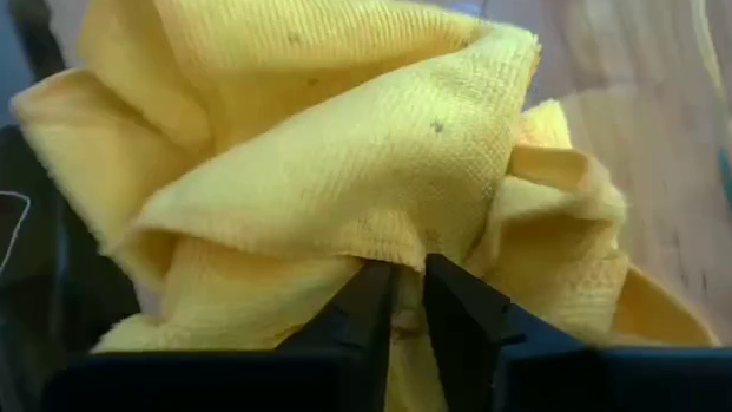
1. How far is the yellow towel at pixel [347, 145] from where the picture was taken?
Somewhere near 9.5 cm.
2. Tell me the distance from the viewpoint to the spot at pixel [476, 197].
It's roughly 10.5 cm from the lens.
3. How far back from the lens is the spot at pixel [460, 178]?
Close to 10.1 cm.
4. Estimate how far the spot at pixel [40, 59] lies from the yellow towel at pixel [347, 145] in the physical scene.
About 18.6 cm apart.
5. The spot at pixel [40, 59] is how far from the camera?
Approximately 18.6 cm.
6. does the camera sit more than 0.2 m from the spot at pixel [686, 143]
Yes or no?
no
